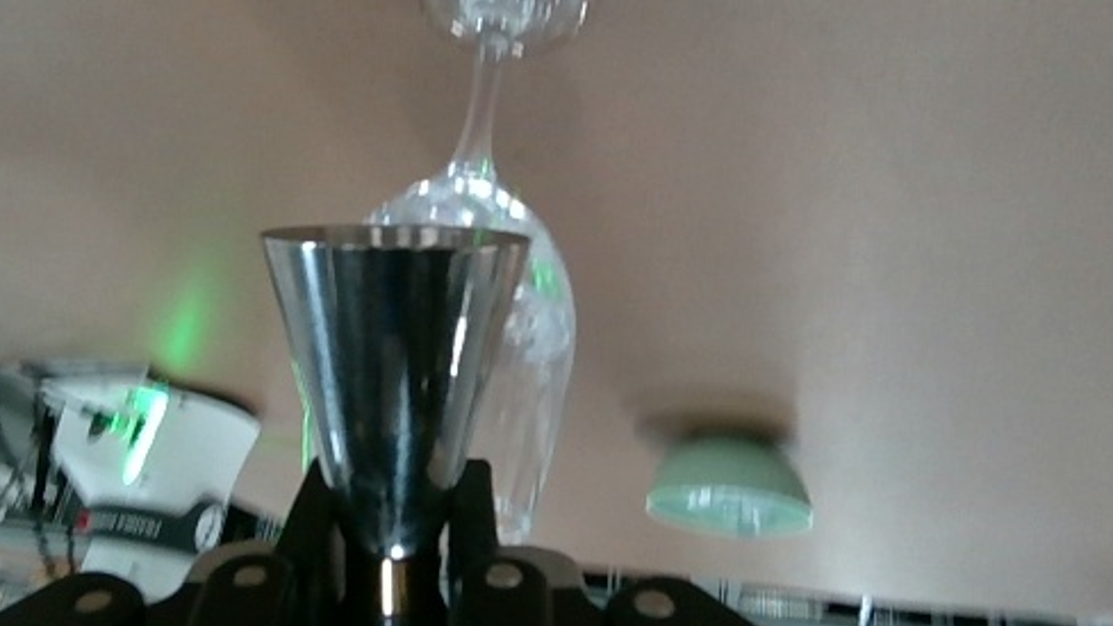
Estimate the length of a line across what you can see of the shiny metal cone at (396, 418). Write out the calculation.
True size ≈ 4.8 cm
Edges: (396, 226), (396, 556)
Apparent size = 556 - 226 = 330 px
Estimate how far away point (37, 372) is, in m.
0.877
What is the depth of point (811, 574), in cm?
116.5
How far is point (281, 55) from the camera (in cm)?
39.0
